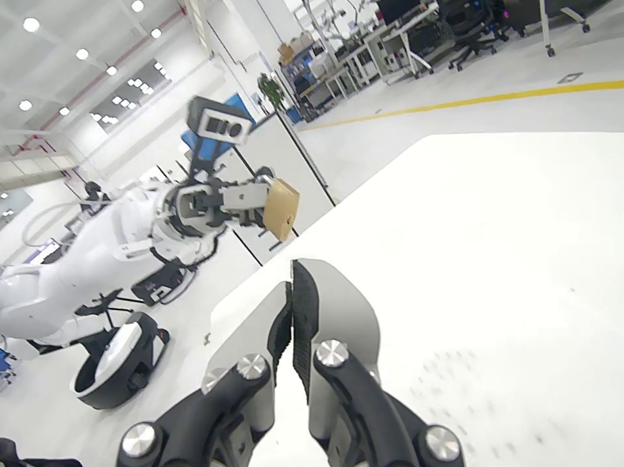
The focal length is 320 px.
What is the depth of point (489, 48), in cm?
341.9
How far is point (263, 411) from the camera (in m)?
0.088
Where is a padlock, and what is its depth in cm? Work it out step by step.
Pixel: (280, 207)
Edges: (264, 206), (296, 214)
Span in pixels = √((296 − 264)² + (214 − 206)²) = 33 px
Physical span ≈ 3.0 cm
Depth = focal length × physical span / span in pixels = 320 × 3.0 / 33 = 29.1 cm
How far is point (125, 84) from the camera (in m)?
5.732
